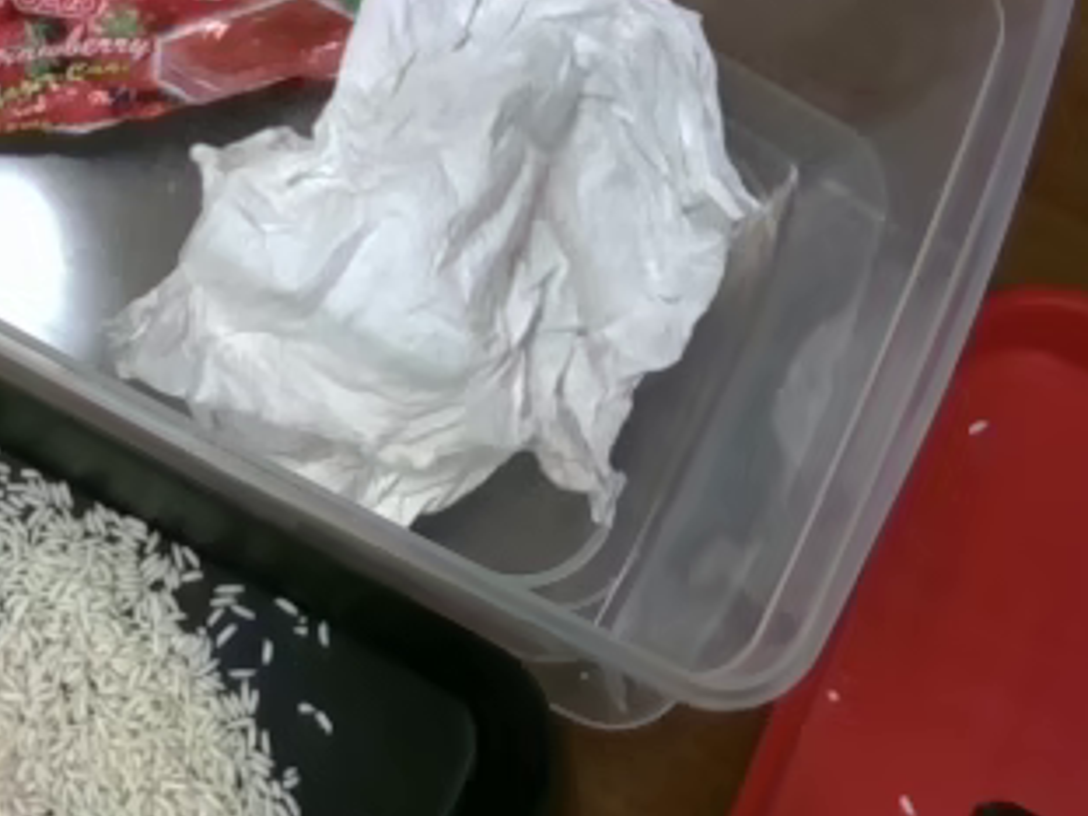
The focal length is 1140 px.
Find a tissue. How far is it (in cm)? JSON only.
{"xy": [453, 264], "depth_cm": 26.8}
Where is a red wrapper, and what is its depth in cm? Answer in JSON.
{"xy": [64, 36], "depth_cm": 30.1}
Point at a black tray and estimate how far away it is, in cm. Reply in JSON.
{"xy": [428, 772], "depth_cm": 28.6}
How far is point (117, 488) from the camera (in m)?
0.29
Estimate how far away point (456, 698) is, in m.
0.29
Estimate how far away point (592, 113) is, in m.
0.30
